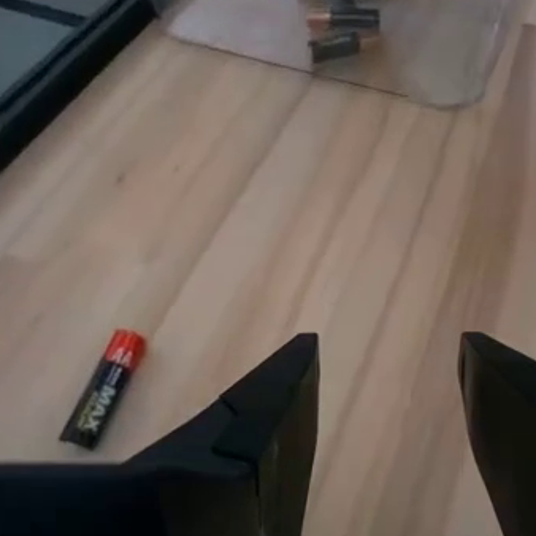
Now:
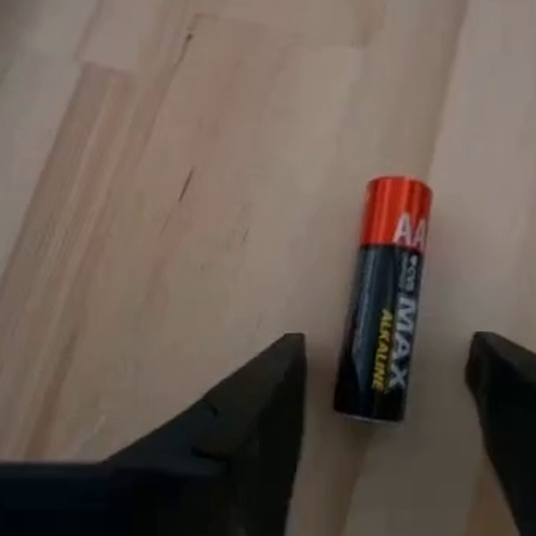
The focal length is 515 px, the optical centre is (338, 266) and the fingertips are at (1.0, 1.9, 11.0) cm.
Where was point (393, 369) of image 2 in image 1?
[90, 420]
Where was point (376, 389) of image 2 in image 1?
[78, 428]
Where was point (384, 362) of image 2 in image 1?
[86, 415]
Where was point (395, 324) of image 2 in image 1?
[98, 398]
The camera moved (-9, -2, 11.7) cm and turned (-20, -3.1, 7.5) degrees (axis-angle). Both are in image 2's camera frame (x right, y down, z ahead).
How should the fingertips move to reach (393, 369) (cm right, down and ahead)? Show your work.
Same point in image 1: (90, 420)
Lens distortion: small
Without the rotation = (90, 420) rotated by (20, 3.1, -7.5) degrees = (144, 262)
Shift in x = 144 − 393 = -249 px
Pixels from centre = 144 − 338 = -194 px
Depth = (focal length × move right − pixels from centre × move ahead) ÷ shift = (515 × (-9) − (-194) × 11.7) ÷ (-249) = (-4635 − (-2269.8)) ÷ (-249) = -2365.2 ÷ (-249) = 9.5 cm
Right of the camera = (x − centre x) × depth ÷ focal length = (393 − 338) × 9.5 ÷ 515 = 1.0 cm
Down from the camera = (y − centre y) × depth ÷ focal length = (369 − 266) × 9.5 ÷ 515 = 1.9 cm
Offset = (right, down, depth) − fingertips = (1.0, 1.9, 9.5) − (1.0, 1.9, 11.0) = (0.0, 0.0, -1.5) cm
Between the fingers? yes
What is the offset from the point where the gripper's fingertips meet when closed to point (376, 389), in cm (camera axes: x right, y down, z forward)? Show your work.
Same point in image 1: (78, 428)
Lens distortion: small
Without the rotation = (78, 428) rotated by (20, 3.1, -7.5) degrees = (135, 270)
Shift in x = 135 − 376 = -241 px
Pixels from centre = 135 − 338 = -203 px
Depth = (focal length × move right − pixels from centre × move ahead) ÷ shift = (515 × (-9) − (-203) × 11.7) ÷ (-241) = (-4635 − (-2375.1)) ÷ (-241) = -2259.9 ÷ (-241) = 9.4 cm
Right of the camera = (x − centre x) × depth ÷ focal length = (376 − 338) × 9.4 ÷ 515 = 0.7 cm
Down from the camera = (y − centre y) × depth ÷ focal length = (389 − 266) × 9.4 ÷ 515 = 2.2 cm
Offset = (right, down, depth) − fingertips = (0.7, 2.2, 9.4) − (1.0, 1.9, 11.0) = (-0.3, 0.3, -1.6) cm
Between the fingers? yes
